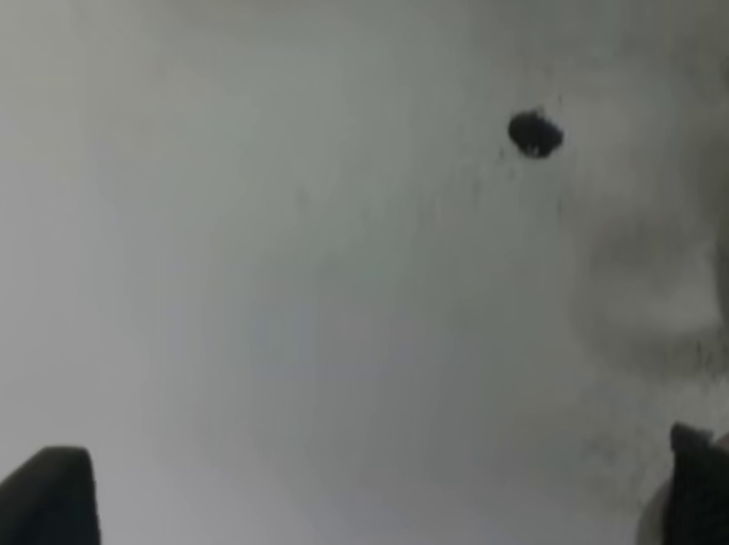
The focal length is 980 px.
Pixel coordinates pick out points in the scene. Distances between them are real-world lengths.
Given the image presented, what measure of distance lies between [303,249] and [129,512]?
10.2 cm

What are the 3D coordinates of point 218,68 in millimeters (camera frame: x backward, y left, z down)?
(-250, 38, -53)

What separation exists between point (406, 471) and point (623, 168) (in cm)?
9.8

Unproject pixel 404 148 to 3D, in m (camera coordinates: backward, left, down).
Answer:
(-0.245, -0.010, -0.031)

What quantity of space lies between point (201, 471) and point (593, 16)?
0.539 feet

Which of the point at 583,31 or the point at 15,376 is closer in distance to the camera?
the point at 583,31

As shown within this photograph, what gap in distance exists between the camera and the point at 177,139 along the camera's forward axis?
0.258 meters

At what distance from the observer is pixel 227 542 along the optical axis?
0.288 metres

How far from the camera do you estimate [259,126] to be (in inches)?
9.93

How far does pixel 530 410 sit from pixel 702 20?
0.103m

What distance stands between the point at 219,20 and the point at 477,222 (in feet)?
0.272

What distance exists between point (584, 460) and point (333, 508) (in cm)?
7.1

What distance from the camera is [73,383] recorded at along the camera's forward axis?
11.40 inches

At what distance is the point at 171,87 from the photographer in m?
0.254

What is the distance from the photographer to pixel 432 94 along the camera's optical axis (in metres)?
0.239

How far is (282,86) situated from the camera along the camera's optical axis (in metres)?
0.248

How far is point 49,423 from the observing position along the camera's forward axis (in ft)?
0.973

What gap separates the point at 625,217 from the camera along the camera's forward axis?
23.3cm

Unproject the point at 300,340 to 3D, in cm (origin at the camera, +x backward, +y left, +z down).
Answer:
(-26.4, 1.7, 1.8)
